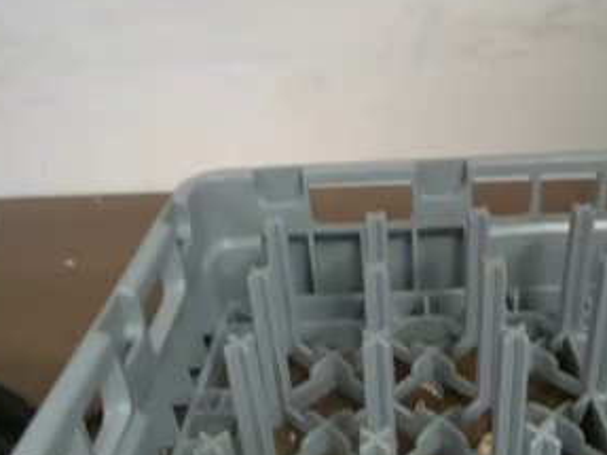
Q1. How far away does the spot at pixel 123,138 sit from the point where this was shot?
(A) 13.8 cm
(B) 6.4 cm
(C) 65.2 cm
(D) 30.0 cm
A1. C

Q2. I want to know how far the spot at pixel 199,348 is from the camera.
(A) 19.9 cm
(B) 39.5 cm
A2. B

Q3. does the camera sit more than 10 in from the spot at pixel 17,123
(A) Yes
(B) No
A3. A

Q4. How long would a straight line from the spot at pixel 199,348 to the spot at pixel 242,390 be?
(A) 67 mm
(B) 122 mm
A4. B

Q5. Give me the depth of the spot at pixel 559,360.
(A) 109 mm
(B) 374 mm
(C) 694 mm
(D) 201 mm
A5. B

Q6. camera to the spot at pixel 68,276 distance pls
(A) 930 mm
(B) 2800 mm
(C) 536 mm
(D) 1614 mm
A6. C

